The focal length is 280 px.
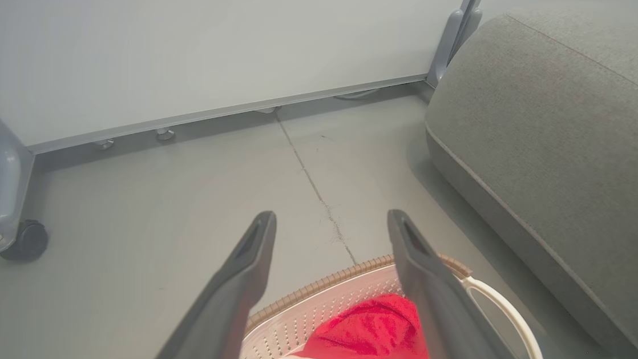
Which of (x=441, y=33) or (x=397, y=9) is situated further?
(x=441, y=33)

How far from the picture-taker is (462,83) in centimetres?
45.4

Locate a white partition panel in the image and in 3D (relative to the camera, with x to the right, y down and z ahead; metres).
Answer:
[200,44], at (-0.206, -0.234, 0.507)

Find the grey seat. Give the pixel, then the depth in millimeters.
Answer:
(572, 123), 318 millimeters

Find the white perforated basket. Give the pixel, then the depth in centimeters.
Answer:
(338,278), 29.5 centimeters

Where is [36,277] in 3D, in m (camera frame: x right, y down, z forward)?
(-0.444, 0.152, 0.432)

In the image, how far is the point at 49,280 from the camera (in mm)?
429

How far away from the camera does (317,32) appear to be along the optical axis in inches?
22.86

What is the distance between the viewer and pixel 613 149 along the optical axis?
0.28 meters

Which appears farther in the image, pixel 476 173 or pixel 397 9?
pixel 397 9

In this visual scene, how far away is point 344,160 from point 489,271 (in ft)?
1.23

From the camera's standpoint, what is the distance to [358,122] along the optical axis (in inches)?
29.68

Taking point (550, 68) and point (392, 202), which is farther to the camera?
point (392, 202)

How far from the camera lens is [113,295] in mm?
422

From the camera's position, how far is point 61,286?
424mm

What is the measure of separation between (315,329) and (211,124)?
0.55 m

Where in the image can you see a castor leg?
(10, 235)

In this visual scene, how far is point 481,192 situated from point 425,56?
46.1 centimetres

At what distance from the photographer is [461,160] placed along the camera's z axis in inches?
19.05

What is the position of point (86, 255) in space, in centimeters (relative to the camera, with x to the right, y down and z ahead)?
(-38.2, 12.6, 46.1)

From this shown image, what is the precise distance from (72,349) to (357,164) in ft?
1.89
